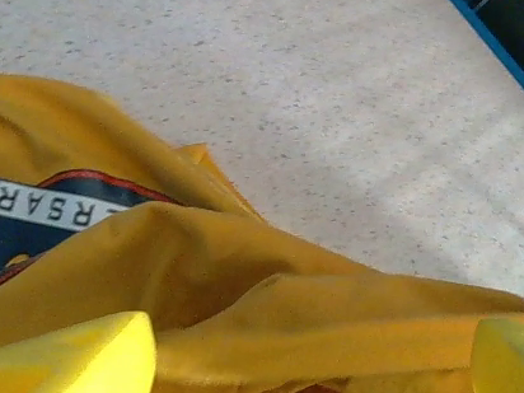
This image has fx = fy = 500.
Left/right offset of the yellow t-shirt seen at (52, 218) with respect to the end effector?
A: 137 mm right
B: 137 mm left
B

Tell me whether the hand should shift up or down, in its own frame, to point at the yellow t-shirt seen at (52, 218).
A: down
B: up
A

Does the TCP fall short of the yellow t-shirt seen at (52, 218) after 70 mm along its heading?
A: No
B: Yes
B

